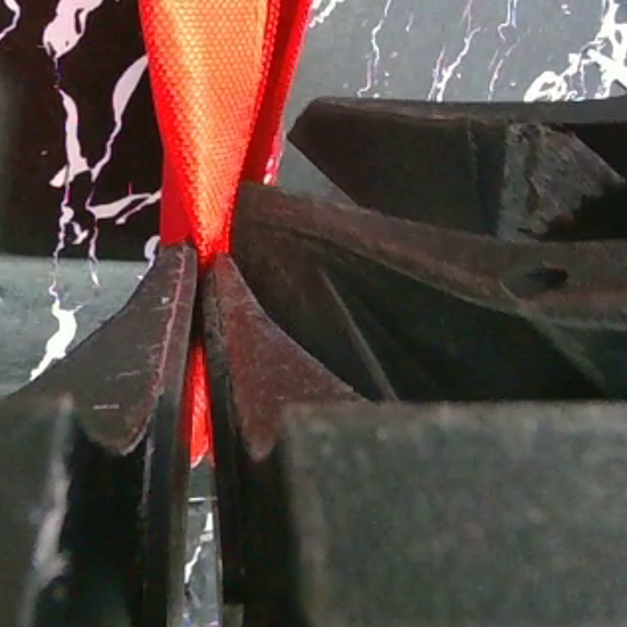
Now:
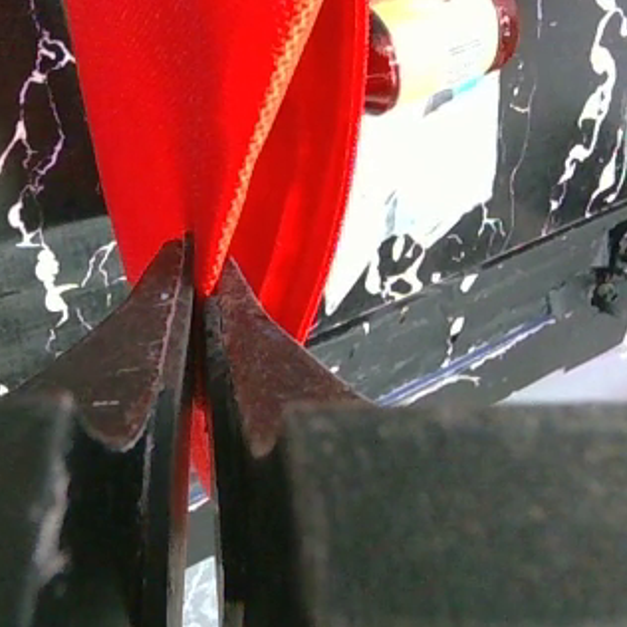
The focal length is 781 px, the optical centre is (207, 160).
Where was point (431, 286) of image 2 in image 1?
hidden
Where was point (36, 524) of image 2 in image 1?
on the gripper
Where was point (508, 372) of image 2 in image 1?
hidden
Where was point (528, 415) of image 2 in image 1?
on the gripper
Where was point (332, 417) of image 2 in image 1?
on the gripper
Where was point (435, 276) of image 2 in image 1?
hidden
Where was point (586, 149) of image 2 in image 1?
hidden
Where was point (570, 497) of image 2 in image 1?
on the gripper
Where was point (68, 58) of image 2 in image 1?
hidden
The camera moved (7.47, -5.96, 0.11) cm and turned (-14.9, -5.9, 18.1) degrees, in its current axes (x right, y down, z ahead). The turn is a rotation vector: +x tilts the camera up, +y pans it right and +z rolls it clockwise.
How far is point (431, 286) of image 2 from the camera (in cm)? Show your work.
Same point in image 1: hidden, so can't triangulate
Depth by eye ≈ 41.8 cm
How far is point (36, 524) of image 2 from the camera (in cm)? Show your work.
Same point in image 1: it moves with the camera, so can't triangulate
Depth by eye ≈ 3.4 cm
